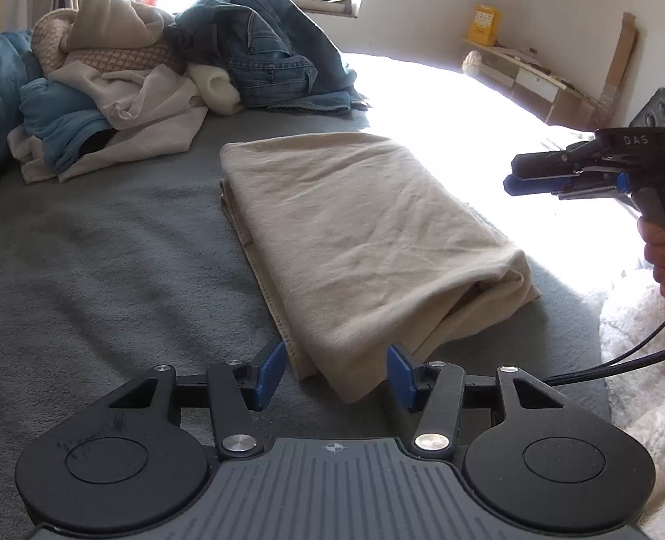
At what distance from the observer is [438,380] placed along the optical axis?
9.4 cm

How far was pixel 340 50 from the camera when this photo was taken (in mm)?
1551

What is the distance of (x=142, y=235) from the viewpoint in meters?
0.257

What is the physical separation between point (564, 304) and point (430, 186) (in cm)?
19.6

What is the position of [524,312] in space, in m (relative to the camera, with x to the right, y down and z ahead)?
(0.180, 0.040, 0.266)

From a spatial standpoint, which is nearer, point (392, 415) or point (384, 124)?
point (392, 415)

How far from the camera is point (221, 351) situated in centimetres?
20.0

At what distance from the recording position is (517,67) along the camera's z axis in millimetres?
1321

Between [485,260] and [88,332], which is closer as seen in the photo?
[88,332]

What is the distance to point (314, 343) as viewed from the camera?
0.184 m

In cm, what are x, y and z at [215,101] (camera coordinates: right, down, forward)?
(-17.2, -24.9, 41.2)

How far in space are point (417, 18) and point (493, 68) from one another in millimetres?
538

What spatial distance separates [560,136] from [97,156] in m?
1.000

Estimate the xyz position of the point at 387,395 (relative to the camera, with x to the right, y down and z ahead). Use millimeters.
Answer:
(36, 83, 203)

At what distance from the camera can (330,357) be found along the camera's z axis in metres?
0.180

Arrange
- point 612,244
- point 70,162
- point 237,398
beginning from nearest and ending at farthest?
1. point 237,398
2. point 70,162
3. point 612,244

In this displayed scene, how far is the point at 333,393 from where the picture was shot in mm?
198

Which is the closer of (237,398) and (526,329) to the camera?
(237,398)

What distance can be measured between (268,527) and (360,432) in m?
0.164

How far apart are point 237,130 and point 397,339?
36.4 centimetres

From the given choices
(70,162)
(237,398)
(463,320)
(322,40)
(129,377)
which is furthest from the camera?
(322,40)

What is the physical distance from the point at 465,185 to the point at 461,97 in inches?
22.49

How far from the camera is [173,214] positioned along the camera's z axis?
28.1 cm
